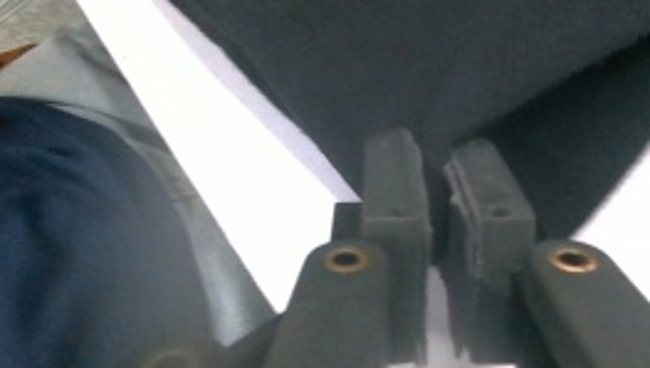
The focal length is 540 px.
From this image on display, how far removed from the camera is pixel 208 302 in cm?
22.5

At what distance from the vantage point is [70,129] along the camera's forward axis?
0.269 metres

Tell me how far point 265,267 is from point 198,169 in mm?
35

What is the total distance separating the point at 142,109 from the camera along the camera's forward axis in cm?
28.7

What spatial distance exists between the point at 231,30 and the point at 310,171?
2.08 inches

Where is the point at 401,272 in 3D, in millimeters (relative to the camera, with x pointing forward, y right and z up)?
(79, 11, -13)

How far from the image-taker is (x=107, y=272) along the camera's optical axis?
0.734ft

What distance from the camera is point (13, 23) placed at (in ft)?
3.978

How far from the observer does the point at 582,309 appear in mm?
59

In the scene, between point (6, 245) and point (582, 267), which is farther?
point (6, 245)

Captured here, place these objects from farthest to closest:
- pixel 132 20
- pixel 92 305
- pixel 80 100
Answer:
pixel 80 100, pixel 92 305, pixel 132 20

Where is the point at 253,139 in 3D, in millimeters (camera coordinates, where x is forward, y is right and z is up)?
(144, -18, 12)

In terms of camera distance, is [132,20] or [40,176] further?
[40,176]

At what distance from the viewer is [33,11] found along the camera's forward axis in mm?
1211

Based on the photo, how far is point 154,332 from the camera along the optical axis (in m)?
0.217

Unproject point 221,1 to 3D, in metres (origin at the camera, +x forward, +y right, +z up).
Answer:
(0.161, -0.031, 0.055)

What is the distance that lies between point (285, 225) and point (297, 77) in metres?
0.040

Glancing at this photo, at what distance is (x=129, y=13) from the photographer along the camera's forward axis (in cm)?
17.3

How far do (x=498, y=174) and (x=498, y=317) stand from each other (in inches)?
0.89

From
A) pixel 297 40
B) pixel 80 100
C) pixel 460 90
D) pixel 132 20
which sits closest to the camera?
pixel 460 90

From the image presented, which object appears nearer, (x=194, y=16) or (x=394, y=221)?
(x=394, y=221)

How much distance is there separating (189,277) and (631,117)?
0.577ft

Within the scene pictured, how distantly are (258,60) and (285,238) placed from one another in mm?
52
